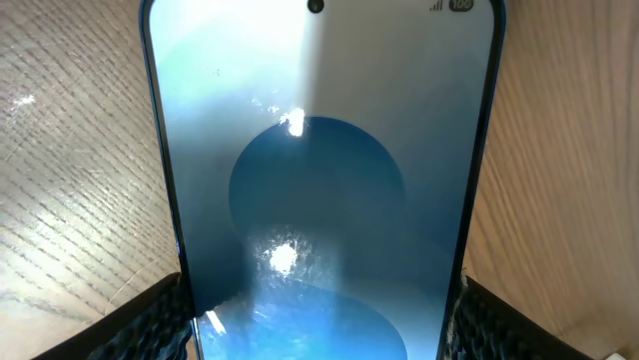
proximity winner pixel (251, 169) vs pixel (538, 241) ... pixel (251, 169)
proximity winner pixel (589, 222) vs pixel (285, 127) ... pixel (285, 127)
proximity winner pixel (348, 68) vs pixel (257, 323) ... pixel (348, 68)
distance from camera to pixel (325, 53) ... 0.068 m
